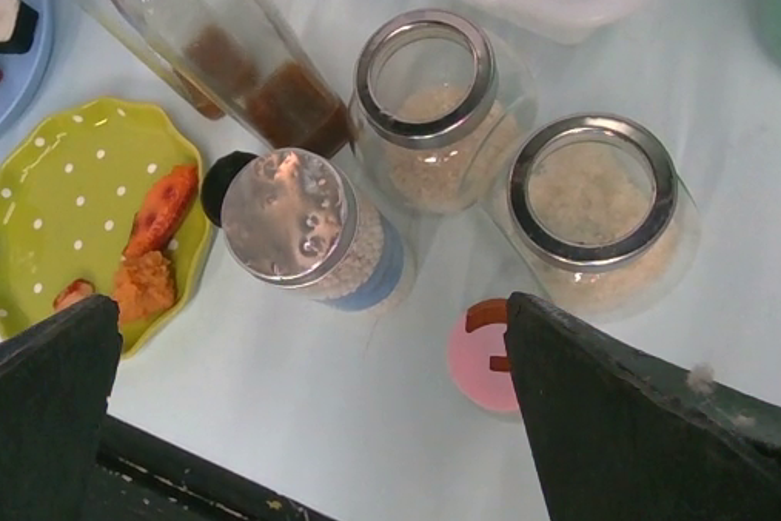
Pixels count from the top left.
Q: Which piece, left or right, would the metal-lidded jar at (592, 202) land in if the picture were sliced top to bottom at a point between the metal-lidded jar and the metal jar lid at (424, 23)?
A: Right.
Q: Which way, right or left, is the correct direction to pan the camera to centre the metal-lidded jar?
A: Right.
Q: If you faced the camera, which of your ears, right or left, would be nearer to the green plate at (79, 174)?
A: Right.
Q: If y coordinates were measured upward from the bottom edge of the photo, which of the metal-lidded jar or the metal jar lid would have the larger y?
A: The metal jar lid.
